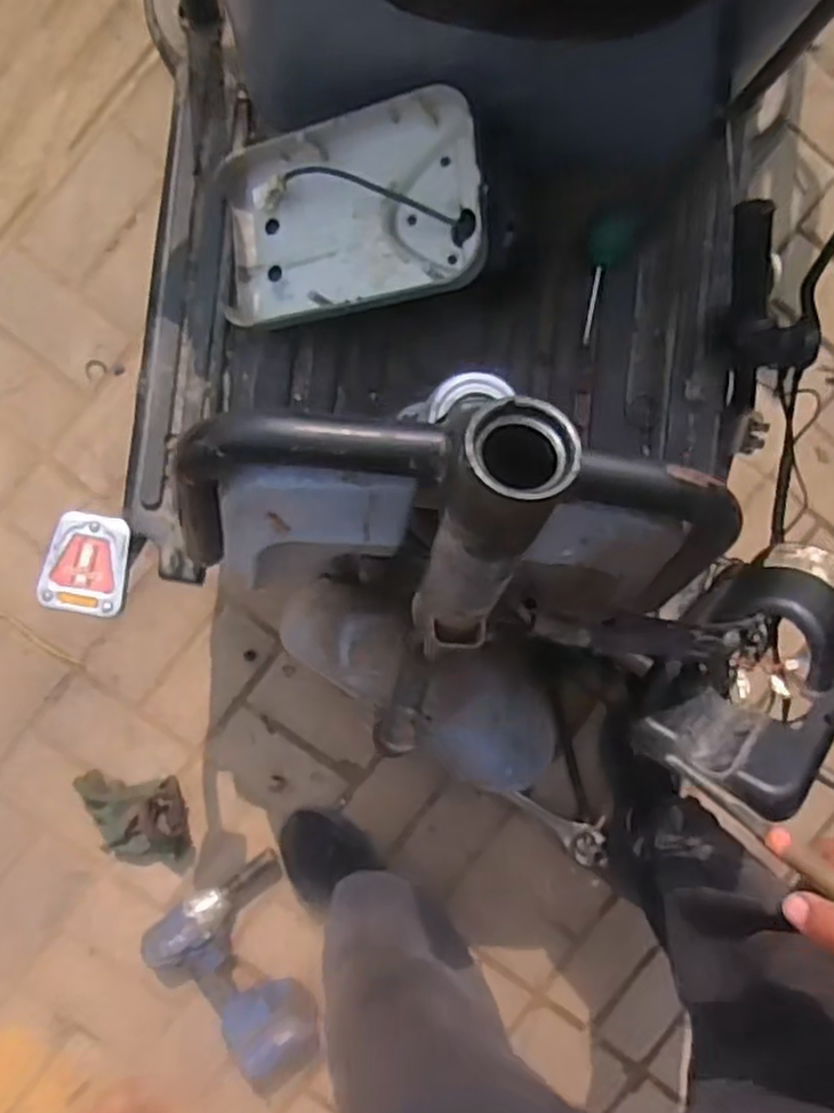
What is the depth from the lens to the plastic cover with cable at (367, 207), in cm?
70.1
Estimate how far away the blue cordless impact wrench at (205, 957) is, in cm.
105.9
